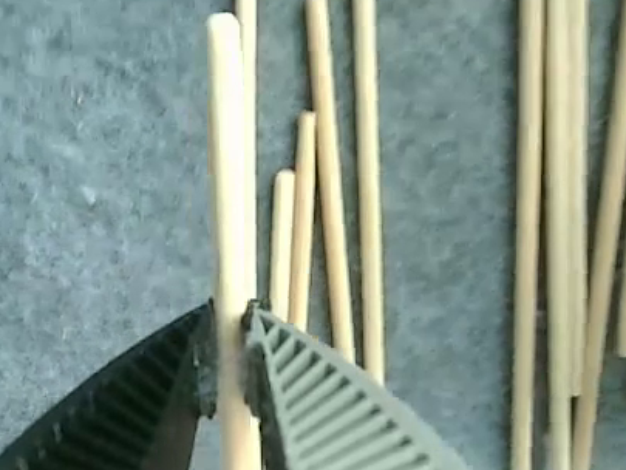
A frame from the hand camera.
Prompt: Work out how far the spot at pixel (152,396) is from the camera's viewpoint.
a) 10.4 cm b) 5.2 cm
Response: a

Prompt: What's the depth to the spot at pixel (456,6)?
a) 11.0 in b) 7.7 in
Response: b

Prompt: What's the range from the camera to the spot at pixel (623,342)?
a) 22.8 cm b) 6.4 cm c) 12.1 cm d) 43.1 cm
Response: a

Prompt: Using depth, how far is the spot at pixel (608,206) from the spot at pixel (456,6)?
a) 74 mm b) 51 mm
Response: a

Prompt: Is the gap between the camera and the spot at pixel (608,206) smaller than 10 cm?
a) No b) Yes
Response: a

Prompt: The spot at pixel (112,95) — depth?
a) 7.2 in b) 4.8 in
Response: a

